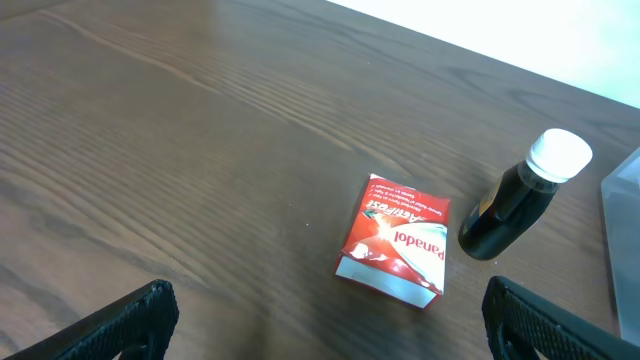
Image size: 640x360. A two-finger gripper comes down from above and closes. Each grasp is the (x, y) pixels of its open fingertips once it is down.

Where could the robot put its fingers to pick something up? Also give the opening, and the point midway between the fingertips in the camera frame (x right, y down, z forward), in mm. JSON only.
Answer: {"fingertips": [[501, 155], [572, 204]], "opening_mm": 52, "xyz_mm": [144, -1, 217]}

